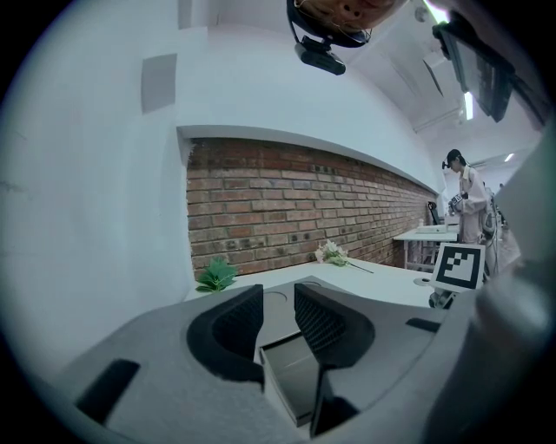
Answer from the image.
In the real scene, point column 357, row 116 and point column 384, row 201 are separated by eighty centimetres, point to point.
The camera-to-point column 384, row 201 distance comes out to one hundred five centimetres.
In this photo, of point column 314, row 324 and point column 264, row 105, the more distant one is point column 264, row 105.
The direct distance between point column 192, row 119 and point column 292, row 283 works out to seventy-three centimetres.
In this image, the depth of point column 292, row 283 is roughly thirty-seven centimetres.
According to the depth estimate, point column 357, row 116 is seventy-six centimetres from the camera.
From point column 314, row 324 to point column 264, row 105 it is seventy-seven centimetres.
